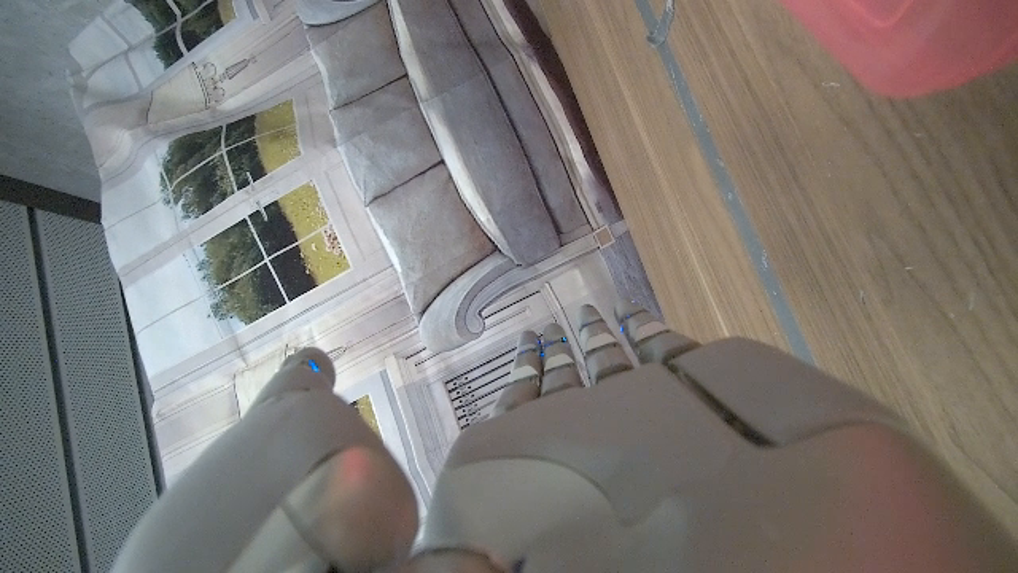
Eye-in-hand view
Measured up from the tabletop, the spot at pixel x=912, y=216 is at 0 mm.
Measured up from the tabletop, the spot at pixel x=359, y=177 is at 384 mm.
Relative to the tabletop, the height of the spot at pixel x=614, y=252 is 30 mm.
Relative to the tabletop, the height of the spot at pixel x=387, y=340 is 429 mm.
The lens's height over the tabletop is 157 mm.
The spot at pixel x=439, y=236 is 290 mm above the tabletop.
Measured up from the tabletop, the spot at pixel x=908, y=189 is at 0 mm.
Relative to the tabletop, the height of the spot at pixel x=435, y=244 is 301 mm.
